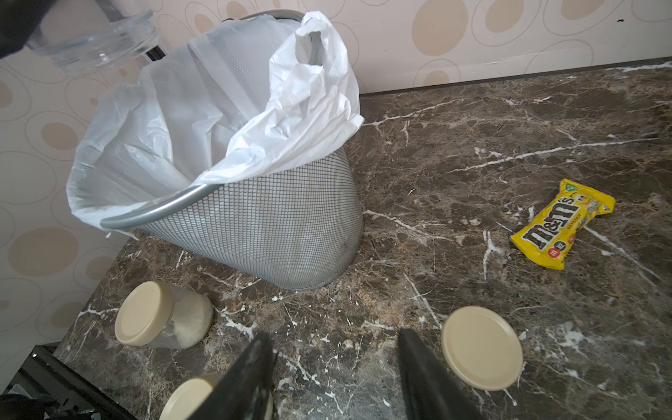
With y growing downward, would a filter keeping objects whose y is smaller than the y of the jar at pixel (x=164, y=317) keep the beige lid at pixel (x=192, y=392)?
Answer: no
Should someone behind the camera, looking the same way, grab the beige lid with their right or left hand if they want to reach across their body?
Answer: right
